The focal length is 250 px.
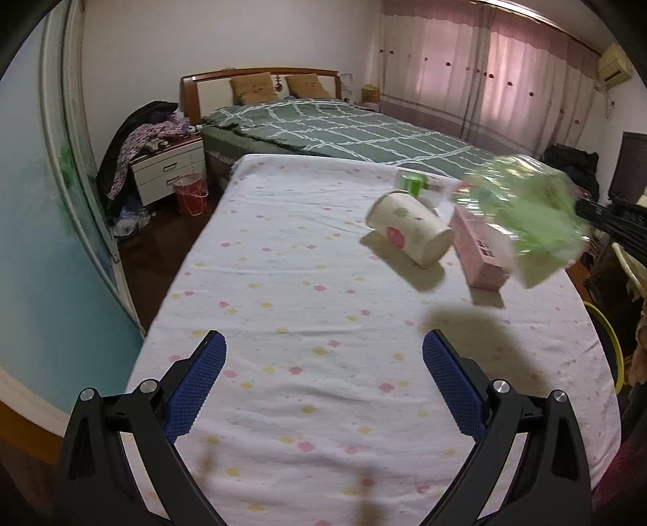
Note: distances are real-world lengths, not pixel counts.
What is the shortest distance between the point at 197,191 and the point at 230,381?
173.3 centimetres

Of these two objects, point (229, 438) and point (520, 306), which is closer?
point (229, 438)

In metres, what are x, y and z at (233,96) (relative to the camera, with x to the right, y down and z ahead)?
(-0.780, -1.524, 1.750)

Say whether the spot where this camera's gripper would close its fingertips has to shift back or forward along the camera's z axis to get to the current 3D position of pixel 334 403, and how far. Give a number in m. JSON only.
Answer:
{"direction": "forward", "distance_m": 0.027}

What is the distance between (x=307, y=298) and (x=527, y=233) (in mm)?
193

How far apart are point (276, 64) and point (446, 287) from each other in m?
2.711

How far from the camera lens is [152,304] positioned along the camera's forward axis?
3.493 feet

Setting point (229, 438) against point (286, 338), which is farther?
point (286, 338)

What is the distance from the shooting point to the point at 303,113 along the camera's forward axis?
5.999 ft

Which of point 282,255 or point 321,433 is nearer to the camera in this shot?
point 321,433

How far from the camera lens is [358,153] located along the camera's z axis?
1.086m

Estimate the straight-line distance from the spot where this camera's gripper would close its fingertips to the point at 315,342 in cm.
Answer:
6.8

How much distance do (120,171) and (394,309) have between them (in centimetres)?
192.9

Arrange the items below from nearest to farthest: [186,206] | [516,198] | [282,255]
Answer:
[516,198] → [282,255] → [186,206]

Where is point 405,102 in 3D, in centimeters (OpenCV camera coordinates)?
(109.2, -212.2, 258.8)

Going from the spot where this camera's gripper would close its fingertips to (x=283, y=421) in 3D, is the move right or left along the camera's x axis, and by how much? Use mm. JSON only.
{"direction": "left", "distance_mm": 25}

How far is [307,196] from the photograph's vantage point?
0.361 m

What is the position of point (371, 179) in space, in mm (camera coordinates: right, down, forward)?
(87, -149, 406)

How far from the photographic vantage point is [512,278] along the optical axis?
26.4 cm

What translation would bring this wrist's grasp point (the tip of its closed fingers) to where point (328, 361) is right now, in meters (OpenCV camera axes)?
(0.006, 0.038, 0.051)

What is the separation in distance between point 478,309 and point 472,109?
3.051 m

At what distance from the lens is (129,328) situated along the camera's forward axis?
727 mm

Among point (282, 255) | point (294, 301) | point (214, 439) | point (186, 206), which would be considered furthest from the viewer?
point (186, 206)

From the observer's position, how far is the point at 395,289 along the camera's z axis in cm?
24.0

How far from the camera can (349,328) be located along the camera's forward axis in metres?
0.205

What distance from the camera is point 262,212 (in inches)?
12.74

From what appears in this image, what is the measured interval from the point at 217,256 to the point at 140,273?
1.339 meters
